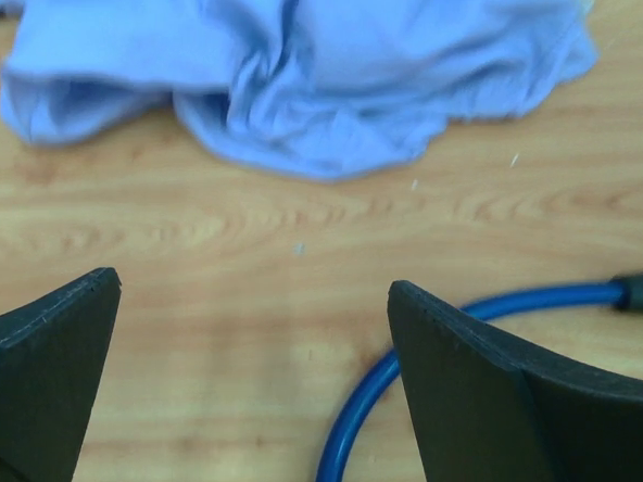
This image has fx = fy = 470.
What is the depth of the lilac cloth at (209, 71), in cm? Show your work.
True size ≈ 37.1 cm
Edge pixels: (1, 71), (585, 71)
Size in pixels = 585 - 1 = 584 px
Depth = focal length × true size / size in pixels = 470 × 37.1 / 584 = 29.9 cm
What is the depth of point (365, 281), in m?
0.27
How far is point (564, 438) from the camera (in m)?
0.07
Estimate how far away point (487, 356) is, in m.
0.09
